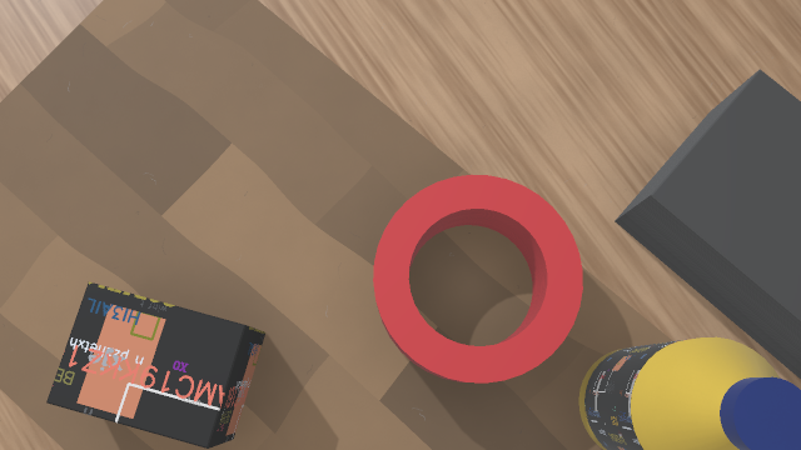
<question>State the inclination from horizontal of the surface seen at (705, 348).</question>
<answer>61°</answer>
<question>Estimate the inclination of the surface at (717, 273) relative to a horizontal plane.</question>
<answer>90°</answer>
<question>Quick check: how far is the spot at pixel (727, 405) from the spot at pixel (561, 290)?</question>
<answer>14.0 centimeters</answer>
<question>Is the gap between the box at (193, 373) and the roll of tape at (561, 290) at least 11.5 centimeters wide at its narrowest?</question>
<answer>no</answer>
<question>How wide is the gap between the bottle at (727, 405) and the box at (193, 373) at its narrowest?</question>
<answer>19.0 centimeters</answer>
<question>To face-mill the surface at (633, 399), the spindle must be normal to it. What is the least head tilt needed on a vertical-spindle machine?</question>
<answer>90°</answer>
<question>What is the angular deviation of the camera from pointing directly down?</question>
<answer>11°</answer>
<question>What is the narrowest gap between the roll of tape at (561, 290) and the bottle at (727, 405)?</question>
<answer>2.8 centimeters</answer>
